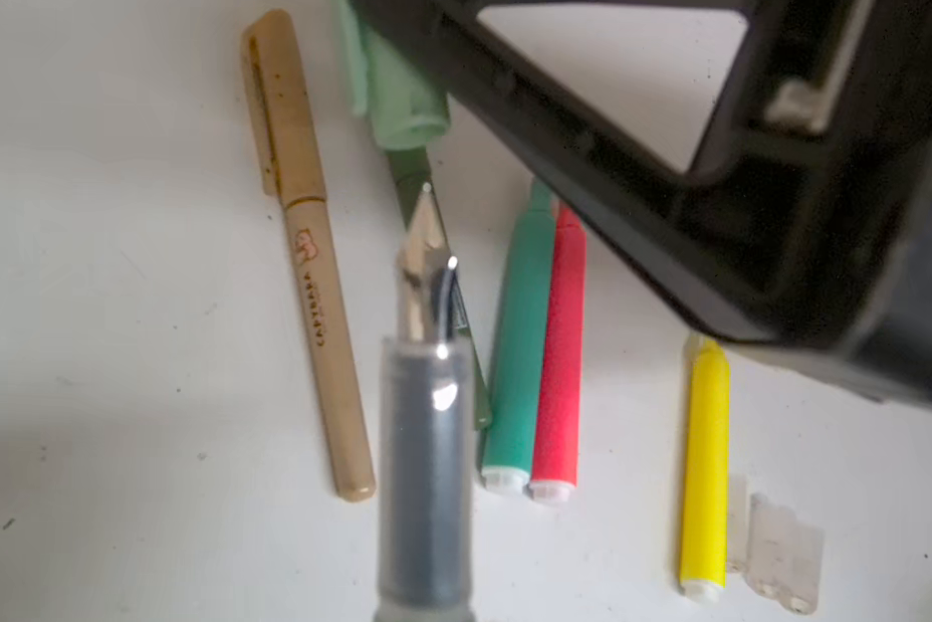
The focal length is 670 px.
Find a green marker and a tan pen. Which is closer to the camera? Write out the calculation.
Green marker: pixel (529, 255), depth ≈ 24.3 cm
Tan pen: pixel (268, 50), depth ≈ 19.6 cm
Compare the depths: 19.6 < 24.3
Closer: tan pen
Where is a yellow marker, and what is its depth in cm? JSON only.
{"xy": [703, 506], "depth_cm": 26.2}
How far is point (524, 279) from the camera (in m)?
0.239
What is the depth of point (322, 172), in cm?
20.9
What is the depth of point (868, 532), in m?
0.359
